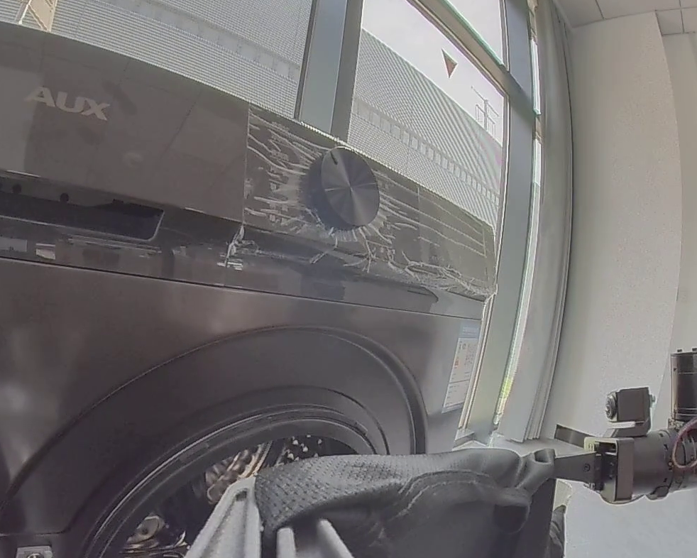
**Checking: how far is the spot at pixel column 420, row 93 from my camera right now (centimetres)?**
150.3 cm

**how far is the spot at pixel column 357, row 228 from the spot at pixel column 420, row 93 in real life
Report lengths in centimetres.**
147.0 cm

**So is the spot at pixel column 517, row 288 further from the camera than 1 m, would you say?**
Yes

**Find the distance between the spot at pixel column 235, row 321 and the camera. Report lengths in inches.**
8.6 in

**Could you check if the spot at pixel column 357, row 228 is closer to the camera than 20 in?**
Yes

